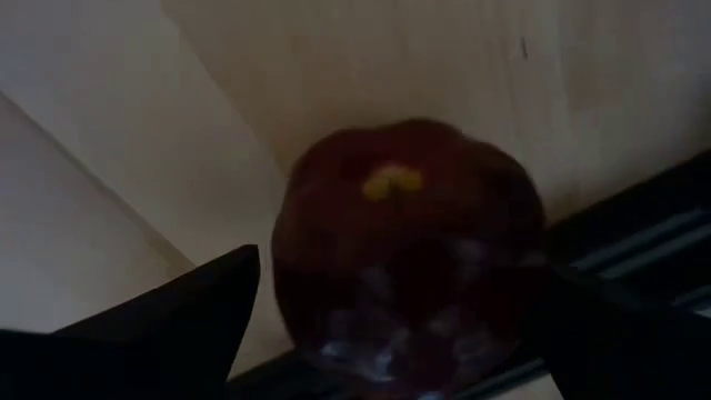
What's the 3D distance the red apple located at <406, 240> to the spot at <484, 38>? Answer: It's about 7.0 centimeters.
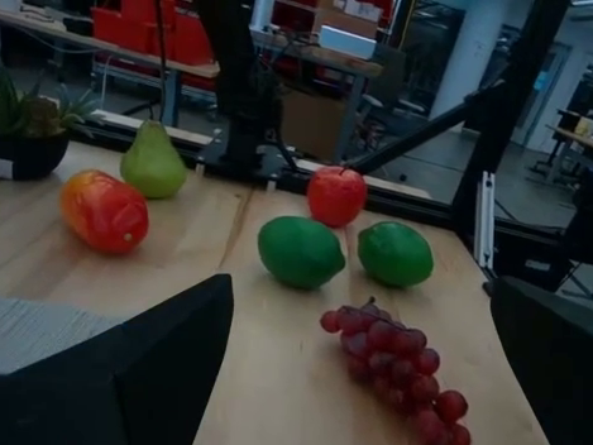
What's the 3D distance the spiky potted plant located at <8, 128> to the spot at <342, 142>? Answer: It's about 201.6 centimeters.
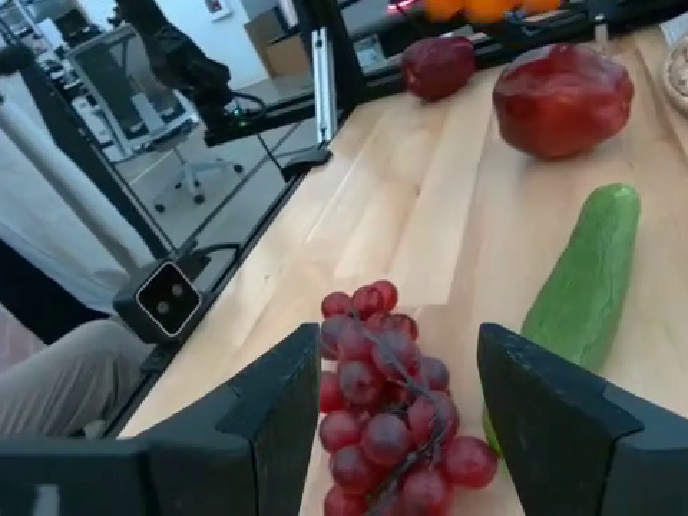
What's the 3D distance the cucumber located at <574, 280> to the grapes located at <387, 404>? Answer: It's about 9.9 centimeters.
